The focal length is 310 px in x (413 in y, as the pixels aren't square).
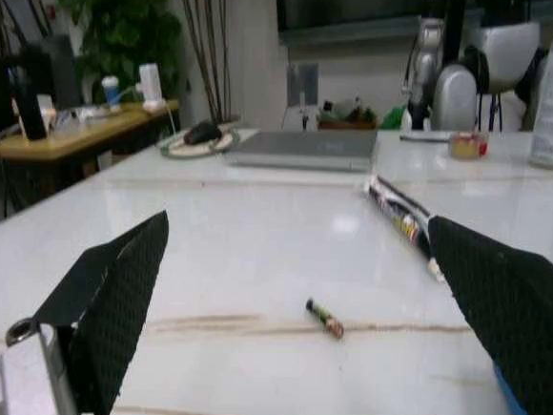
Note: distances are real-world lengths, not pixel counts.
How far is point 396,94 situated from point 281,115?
2.926 feet

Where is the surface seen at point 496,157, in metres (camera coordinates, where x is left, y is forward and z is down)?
(-0.405, 0.578, -0.068)

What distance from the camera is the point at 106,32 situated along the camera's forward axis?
2.32 m

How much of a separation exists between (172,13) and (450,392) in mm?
2930

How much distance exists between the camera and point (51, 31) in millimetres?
3003

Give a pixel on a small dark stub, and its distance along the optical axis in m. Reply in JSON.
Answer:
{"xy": [325, 319], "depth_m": 0.286}

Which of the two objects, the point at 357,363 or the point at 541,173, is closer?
the point at 357,363

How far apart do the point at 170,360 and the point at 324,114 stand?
2054mm

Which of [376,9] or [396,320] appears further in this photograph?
[376,9]

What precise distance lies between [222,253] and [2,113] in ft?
4.99

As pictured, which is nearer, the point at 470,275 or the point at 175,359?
the point at 470,275

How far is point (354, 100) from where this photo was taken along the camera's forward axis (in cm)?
233.6

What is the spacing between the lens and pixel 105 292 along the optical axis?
0.08 meters

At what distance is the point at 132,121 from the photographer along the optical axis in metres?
1.43

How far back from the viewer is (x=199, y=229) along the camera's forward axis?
0.46 m

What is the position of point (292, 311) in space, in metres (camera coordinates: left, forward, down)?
(-0.016, 0.311, 0.079)

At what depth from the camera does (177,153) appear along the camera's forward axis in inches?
30.82

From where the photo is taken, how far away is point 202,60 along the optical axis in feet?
7.86
